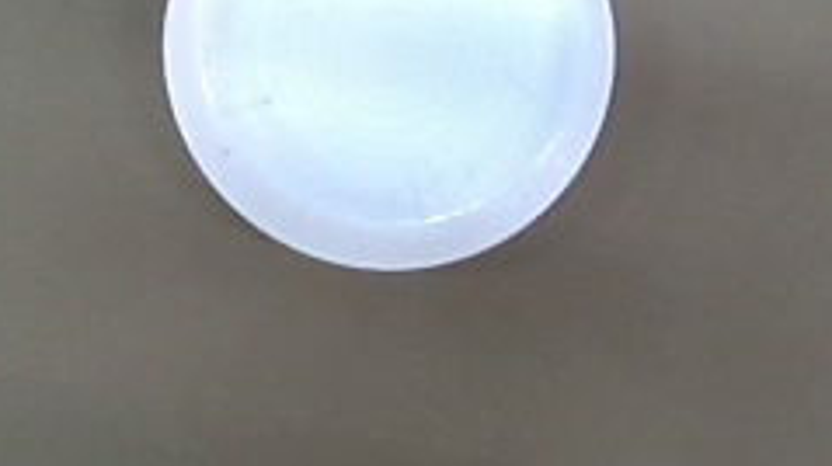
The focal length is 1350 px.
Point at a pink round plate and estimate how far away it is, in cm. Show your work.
Location: (388, 50)
Endpoints: (161, 48), (614, 48)
Span in the image = 614 − 161 = 453 px
Actual span ≈ 18.6 cm
Depth = focal length × actual span / span in the image = 1350 × 18.6 / 453 = 55.4 cm
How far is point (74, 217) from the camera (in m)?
0.585
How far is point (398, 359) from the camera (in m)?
0.592
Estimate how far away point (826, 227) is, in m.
0.576
